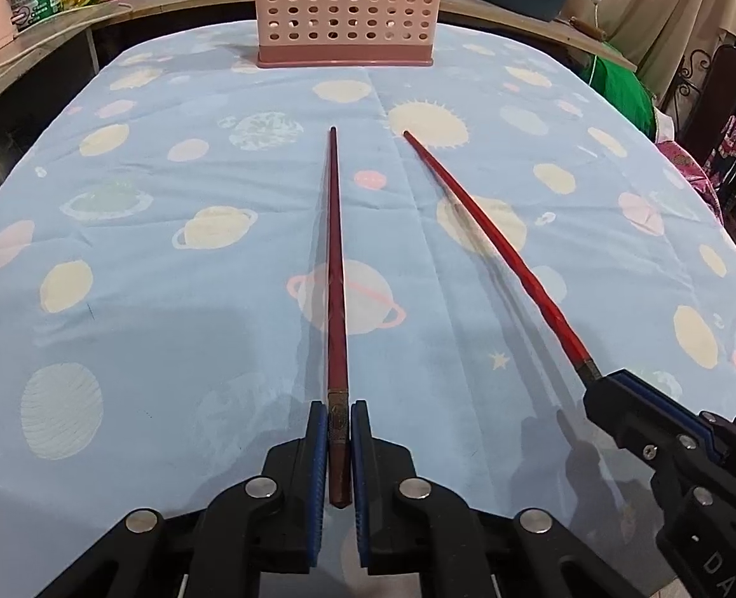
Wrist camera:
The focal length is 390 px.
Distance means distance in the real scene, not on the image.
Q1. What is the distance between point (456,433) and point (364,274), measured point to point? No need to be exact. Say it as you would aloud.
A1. Eight centimetres.

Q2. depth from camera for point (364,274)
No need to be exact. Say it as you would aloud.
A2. Eighteen centimetres.

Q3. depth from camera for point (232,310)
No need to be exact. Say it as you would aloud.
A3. Seventeen centimetres.

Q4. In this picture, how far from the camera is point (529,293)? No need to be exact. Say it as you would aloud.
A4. Seventeen centimetres.

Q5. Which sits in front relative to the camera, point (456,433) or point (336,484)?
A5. Point (336,484).

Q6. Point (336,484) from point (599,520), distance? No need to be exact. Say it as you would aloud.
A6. Eleven centimetres.

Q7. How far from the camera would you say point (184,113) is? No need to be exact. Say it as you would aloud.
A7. Twenty-seven centimetres.

